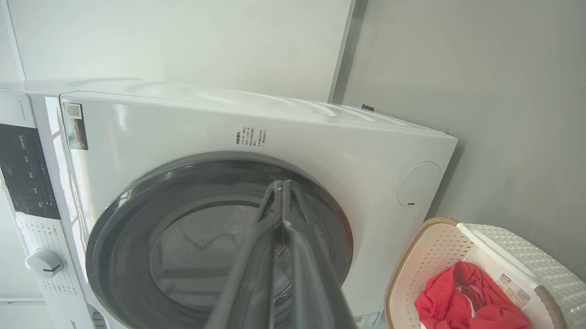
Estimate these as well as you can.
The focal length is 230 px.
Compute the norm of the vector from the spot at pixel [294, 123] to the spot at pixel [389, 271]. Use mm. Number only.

467

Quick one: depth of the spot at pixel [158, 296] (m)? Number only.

0.456

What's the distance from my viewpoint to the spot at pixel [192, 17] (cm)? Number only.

75.6

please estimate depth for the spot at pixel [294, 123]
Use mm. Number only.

390

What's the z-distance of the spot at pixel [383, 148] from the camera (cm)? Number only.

44.5

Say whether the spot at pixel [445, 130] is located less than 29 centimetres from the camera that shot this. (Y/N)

N

